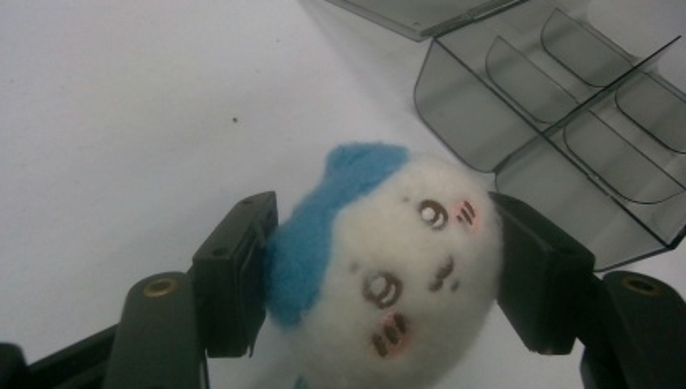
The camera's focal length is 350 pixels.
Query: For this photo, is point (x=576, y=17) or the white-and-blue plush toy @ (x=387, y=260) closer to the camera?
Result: the white-and-blue plush toy @ (x=387, y=260)
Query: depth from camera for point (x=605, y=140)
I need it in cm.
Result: around 20 centimeters
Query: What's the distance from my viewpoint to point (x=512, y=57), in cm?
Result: around 22 centimeters
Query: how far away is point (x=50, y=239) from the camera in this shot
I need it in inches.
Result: around 5 inches
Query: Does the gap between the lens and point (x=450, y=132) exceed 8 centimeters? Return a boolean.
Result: true
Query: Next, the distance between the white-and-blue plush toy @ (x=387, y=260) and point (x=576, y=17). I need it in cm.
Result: around 29 centimeters
